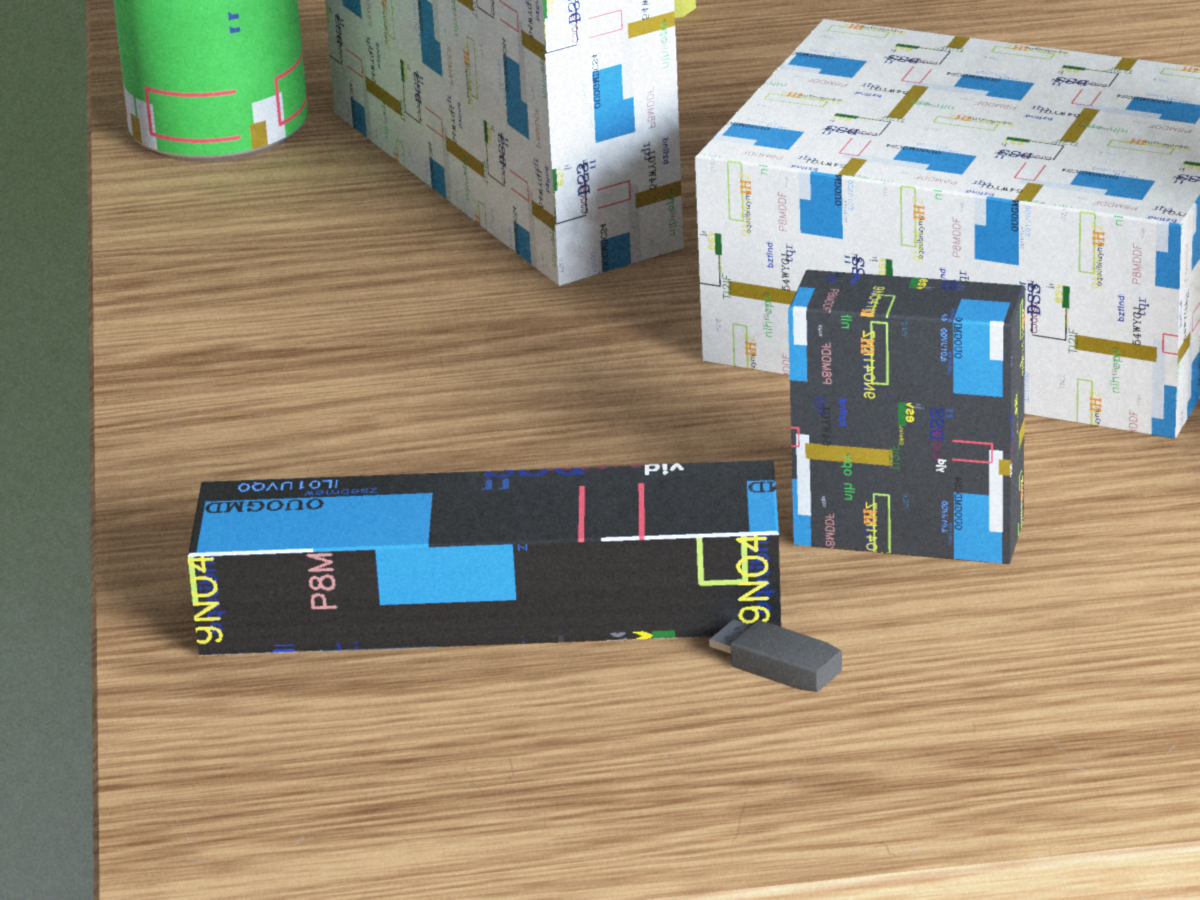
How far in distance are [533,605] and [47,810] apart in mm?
1182

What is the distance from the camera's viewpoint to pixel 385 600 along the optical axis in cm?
127.7

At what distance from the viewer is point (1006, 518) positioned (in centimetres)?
130.5

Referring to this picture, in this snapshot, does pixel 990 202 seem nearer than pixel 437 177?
Yes

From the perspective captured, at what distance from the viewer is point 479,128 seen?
5.009 ft

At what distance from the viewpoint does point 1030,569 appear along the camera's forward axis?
1.311m

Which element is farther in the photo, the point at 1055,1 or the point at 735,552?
the point at 1055,1

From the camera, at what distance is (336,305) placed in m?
1.500

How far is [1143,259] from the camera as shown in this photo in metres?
1.353

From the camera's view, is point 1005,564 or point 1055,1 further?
point 1055,1

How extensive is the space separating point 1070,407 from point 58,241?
179.6cm

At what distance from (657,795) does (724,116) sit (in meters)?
0.489

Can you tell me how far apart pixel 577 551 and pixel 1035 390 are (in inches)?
8.31

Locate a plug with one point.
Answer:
(779, 654)

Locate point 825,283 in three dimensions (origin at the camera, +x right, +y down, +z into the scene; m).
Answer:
(0.074, -0.054, 1.301)

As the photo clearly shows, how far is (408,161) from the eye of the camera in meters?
1.596

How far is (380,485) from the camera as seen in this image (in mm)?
1301

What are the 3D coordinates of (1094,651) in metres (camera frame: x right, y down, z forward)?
(0.157, 0.064, 1.266)
